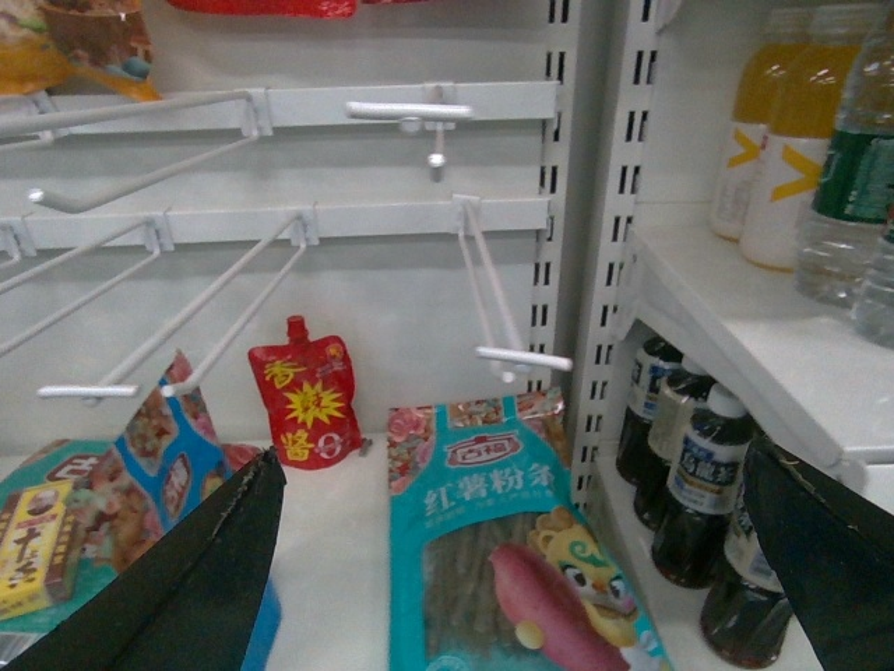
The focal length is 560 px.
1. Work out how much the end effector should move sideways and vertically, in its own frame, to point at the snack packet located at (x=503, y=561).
2.8 cm to the right, then 29.8 cm down
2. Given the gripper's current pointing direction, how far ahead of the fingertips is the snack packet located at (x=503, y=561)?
21.9 cm
